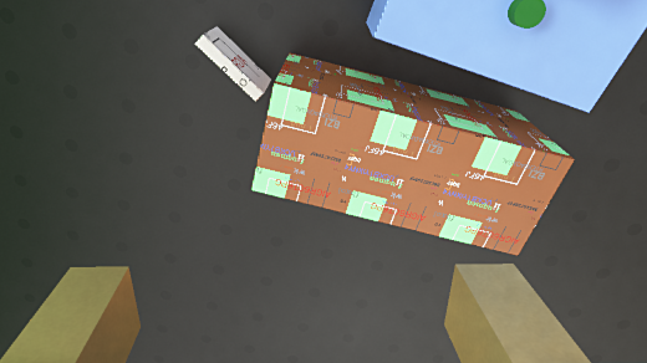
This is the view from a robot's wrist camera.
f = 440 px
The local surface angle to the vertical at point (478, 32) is 90°.
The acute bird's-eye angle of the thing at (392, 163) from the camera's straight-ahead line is 78°.
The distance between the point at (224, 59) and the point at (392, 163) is 0.136 meters.
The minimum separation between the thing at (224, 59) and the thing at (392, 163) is 0.009 meters.
